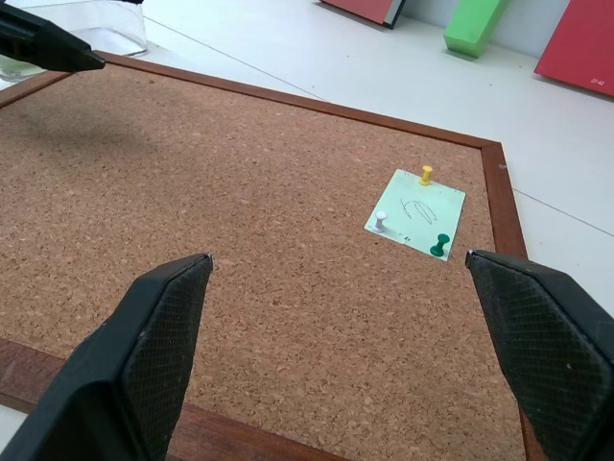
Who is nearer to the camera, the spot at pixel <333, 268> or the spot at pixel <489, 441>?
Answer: the spot at pixel <489, 441>
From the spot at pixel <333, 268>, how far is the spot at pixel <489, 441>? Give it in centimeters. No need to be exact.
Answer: 10 cm
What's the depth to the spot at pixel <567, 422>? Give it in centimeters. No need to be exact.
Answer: 7 cm
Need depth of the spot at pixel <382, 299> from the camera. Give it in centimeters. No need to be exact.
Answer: 19 cm
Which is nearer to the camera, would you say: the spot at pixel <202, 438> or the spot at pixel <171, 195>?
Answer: the spot at pixel <202, 438>
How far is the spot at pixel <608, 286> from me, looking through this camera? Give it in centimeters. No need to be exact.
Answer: 23 cm
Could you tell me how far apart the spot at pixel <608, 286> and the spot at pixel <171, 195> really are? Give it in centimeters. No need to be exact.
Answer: 27 cm
